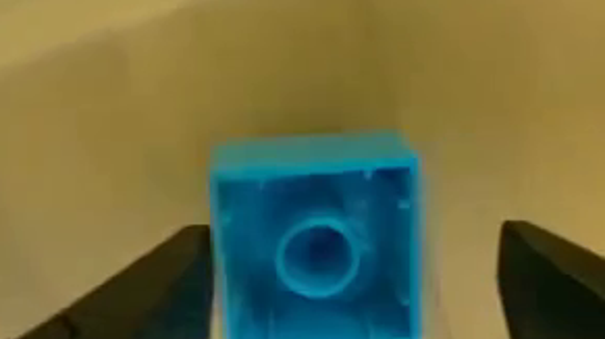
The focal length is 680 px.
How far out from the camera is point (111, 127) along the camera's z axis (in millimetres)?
123

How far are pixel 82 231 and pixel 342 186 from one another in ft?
0.17

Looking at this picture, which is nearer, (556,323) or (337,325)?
(556,323)

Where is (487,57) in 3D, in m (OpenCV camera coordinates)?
(0.034, -0.021, 0.124)

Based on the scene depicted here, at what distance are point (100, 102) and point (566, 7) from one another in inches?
3.38

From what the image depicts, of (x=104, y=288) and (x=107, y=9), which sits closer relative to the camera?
(x=104, y=288)

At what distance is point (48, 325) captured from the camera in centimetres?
7.3

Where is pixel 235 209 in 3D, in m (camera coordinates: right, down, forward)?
(-0.010, 0.006, 0.106)

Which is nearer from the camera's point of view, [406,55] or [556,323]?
[556,323]

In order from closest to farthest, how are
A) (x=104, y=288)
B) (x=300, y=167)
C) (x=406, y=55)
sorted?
1. (x=104, y=288)
2. (x=300, y=167)
3. (x=406, y=55)

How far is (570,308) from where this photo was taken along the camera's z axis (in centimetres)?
8.3

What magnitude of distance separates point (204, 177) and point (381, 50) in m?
0.04

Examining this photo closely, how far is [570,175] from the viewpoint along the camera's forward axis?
0.13 m

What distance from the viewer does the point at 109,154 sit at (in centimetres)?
12.4

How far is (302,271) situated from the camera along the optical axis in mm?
106

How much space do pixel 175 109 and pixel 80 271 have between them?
1.45 inches

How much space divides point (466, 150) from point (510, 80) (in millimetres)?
15

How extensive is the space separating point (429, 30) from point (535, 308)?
0.05 meters

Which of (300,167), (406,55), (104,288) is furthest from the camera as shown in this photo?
(406,55)

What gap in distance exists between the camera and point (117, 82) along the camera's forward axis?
0.395ft

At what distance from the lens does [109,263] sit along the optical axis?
130 millimetres

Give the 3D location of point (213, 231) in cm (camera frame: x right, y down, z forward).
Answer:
(-1.4, 0.9, 10.4)

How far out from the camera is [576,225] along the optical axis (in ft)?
0.44
